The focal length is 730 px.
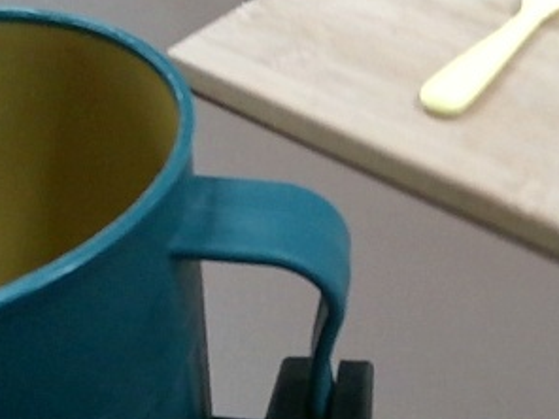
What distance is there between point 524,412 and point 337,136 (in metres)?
0.138

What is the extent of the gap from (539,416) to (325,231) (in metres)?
0.144

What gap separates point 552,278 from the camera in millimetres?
267

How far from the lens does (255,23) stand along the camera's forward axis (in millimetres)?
375

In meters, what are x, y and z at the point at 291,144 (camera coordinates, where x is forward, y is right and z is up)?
(0.330, 0.006, 0.029)

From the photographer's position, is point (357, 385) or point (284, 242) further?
point (357, 385)

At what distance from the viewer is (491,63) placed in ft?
1.096

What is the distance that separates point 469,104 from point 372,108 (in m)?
0.043

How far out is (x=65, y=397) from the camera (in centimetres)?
10.6

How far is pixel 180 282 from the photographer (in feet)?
0.394

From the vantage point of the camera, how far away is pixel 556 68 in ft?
1.112

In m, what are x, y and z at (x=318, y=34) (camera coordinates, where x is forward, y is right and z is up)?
(0.364, 0.020, 0.088)

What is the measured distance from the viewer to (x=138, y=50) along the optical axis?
0.131 meters

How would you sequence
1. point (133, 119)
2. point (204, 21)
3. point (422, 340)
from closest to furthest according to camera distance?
point (133, 119) → point (422, 340) → point (204, 21)

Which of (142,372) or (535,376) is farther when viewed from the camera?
(535,376)

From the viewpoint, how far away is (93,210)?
6.31 inches

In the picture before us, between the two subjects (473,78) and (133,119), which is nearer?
(133,119)

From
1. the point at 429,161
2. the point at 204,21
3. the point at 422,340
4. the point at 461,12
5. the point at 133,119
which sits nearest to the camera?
the point at 133,119

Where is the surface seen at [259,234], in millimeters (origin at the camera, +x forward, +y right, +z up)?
(116, -3, -4)

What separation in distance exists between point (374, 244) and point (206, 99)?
12.2cm

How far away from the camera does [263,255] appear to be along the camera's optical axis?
0.378 feet

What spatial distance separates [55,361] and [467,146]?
0.230 metres
